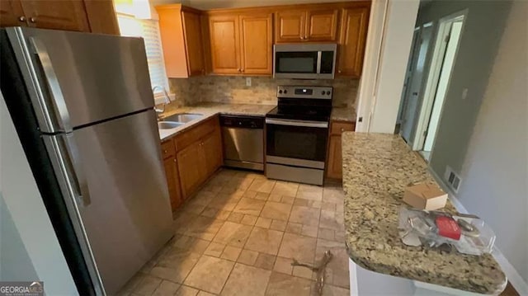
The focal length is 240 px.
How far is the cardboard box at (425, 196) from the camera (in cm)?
91.1
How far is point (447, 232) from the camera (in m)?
0.751
